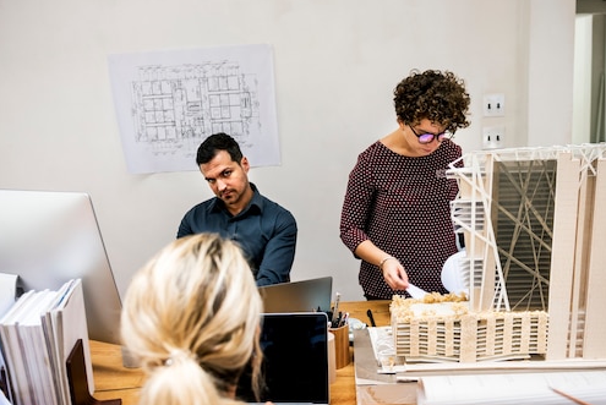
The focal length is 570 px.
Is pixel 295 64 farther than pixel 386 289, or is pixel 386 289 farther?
pixel 295 64

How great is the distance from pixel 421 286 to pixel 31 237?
1.37 meters

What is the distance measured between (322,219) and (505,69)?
1.19m

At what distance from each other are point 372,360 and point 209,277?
29.9 inches

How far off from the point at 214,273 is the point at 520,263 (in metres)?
0.79

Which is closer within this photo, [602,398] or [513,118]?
[602,398]

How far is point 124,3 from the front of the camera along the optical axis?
9.23 ft

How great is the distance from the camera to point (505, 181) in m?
1.30

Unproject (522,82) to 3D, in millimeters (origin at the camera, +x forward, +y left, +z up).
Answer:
(2786, -1077, 589)

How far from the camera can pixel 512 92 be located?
2841 mm

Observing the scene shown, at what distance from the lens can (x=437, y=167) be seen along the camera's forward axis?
2.17 metres

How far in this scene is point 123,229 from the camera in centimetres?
307

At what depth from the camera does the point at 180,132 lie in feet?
9.66

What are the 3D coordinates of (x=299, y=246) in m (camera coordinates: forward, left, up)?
(3.06, 0.02, -0.24)

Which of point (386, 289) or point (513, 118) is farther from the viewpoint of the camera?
point (513, 118)

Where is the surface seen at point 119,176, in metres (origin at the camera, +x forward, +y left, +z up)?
(3.02, 0.97, 0.14)

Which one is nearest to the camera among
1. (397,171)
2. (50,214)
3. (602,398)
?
(602,398)

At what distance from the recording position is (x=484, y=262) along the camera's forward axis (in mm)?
1338

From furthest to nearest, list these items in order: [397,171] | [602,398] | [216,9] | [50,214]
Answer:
[216,9] → [397,171] → [50,214] → [602,398]

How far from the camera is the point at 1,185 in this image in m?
3.07

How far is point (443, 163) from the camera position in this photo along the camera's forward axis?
7.13ft

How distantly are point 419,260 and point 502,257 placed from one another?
0.84 meters

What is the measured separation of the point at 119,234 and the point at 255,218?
1099mm
